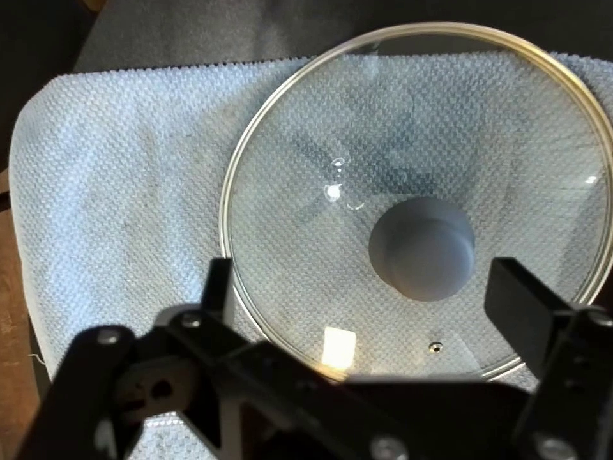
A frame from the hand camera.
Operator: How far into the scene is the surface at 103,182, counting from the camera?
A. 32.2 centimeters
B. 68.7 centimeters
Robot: A.
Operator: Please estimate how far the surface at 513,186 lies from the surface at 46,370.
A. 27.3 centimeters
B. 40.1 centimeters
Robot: B.
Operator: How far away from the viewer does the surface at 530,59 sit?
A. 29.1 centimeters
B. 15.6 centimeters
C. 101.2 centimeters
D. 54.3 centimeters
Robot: A.
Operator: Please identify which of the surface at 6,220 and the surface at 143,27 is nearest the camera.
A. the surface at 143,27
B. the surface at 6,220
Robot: A.
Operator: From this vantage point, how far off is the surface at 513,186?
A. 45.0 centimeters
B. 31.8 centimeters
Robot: B.
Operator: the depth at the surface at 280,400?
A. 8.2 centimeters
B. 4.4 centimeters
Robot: A.
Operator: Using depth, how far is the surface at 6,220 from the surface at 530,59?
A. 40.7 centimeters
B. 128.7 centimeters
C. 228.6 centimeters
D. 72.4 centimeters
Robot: B.
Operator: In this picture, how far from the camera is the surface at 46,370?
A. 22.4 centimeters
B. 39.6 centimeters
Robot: B.
